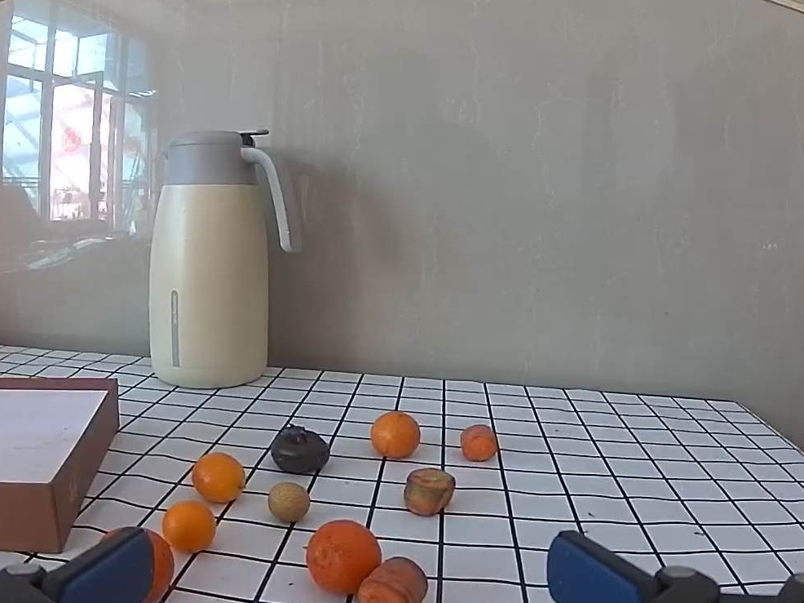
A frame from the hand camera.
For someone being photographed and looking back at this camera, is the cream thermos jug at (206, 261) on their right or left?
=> right
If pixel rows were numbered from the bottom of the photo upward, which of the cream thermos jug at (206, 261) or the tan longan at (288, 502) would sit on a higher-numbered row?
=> the cream thermos jug
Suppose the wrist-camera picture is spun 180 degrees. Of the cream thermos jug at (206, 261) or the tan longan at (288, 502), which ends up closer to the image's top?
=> the tan longan
